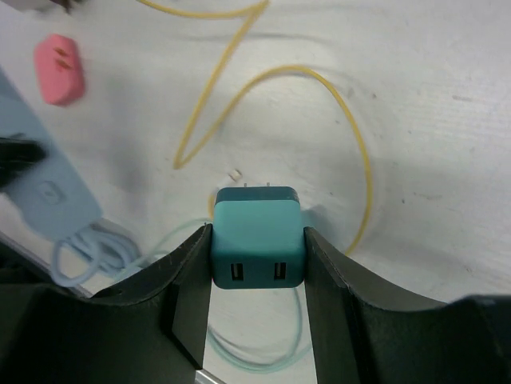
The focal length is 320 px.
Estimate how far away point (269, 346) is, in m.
0.26
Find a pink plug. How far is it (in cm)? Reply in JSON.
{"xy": [59, 71], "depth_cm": 32.2}
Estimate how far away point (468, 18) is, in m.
0.17
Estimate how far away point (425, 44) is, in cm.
18.0
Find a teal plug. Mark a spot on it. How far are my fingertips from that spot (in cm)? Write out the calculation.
Where the fingertips would meet: pixel (258, 235), depth ≈ 14.9 cm
Teal plug: pixel (258, 243), depth ≈ 12.9 cm
Ahead = object depth − fingertip depth = 12.9 − 14.9 = -2.0 cm
Right of the fingertips ≈ 0.0 cm
Down from the fingertips ≈ 0.1 cm
Distance = √(ahead² + right² + down²) = √((-2.0)² + 0.0² + 0.1²) = 2.0 cm
